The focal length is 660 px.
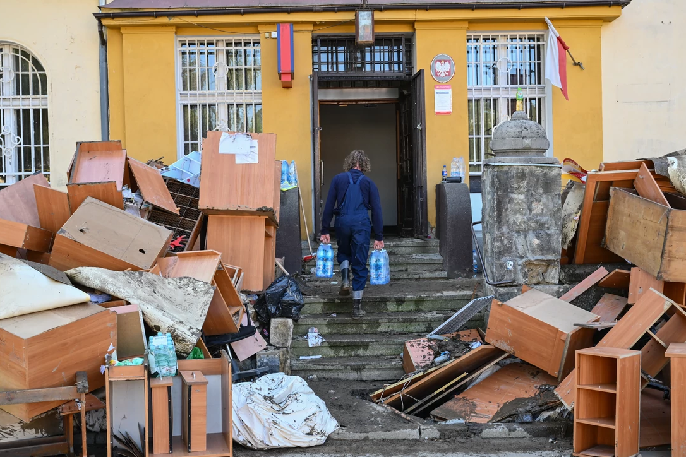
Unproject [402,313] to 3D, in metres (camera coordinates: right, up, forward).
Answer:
(0.66, -0.93, 7.29)

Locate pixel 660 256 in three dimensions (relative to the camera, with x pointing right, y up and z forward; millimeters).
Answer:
(2742, -243, 5736)

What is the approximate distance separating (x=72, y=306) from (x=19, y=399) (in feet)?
2.40

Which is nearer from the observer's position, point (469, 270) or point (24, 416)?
point (24, 416)

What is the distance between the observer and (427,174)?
10234 mm

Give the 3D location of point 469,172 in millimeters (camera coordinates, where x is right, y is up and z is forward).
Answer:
(1991, 893, 10489)

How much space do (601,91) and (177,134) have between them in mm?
6642

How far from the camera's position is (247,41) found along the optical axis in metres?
10.4

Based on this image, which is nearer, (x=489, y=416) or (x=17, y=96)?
(x=489, y=416)

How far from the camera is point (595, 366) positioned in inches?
190

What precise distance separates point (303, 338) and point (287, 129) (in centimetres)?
429

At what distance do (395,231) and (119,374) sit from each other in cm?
1044

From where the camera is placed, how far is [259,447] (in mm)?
4917

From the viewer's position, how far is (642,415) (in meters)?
5.19

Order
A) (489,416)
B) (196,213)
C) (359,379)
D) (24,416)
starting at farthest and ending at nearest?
(196,213) → (359,379) → (489,416) → (24,416)

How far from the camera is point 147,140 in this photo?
33.3ft

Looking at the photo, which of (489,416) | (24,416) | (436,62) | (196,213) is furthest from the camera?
(436,62)

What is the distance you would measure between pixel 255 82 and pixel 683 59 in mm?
6756

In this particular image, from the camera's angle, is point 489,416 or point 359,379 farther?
point 359,379

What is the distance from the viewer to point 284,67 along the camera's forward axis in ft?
32.5

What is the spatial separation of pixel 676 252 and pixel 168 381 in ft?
14.0

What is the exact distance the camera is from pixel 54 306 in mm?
4540

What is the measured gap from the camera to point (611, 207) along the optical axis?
21.8 ft
